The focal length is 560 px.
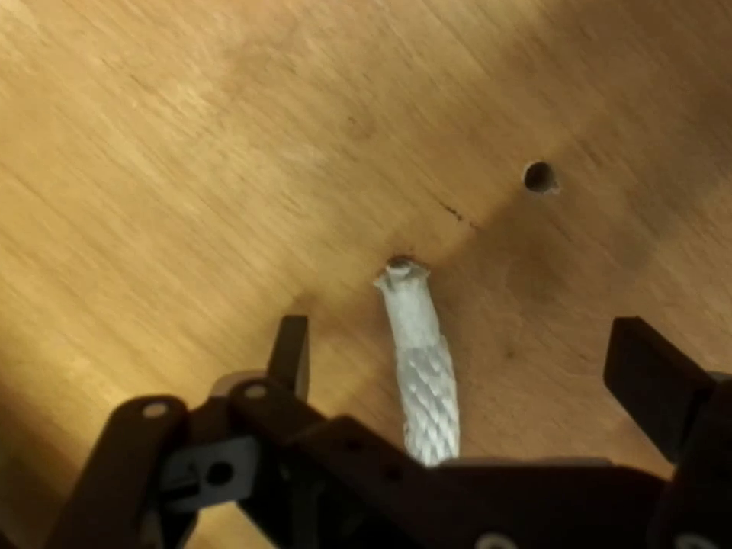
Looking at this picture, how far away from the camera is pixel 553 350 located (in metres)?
0.185

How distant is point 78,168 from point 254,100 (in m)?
0.058

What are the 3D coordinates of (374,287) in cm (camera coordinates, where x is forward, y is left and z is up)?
(17.9, -0.3, -0.4)

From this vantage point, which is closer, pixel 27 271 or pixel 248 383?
pixel 248 383

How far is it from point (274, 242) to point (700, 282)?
13.4cm

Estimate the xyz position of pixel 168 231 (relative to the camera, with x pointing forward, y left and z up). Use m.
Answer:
(0.173, 0.062, 0.013)

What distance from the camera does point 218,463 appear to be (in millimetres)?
112

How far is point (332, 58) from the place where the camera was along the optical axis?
0.525 ft

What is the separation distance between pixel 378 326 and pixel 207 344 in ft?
0.186

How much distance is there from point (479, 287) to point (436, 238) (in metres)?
0.022

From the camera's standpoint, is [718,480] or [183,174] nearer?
[718,480]

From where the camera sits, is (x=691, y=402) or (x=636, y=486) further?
(x=691, y=402)

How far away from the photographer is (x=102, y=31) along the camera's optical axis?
0.158 metres

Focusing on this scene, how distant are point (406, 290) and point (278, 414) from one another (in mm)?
74

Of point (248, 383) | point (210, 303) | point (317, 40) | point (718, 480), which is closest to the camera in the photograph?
point (718, 480)

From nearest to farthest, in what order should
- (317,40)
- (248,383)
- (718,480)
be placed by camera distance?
(718,480)
(248,383)
(317,40)

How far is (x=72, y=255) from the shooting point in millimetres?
175

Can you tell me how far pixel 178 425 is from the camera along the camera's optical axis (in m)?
0.104

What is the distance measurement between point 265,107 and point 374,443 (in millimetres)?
110

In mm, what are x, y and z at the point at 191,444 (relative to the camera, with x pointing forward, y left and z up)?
(107, 34, -33)

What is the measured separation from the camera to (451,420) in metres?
0.183

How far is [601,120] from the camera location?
16.4cm

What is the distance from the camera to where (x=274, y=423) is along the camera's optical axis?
10.4 cm
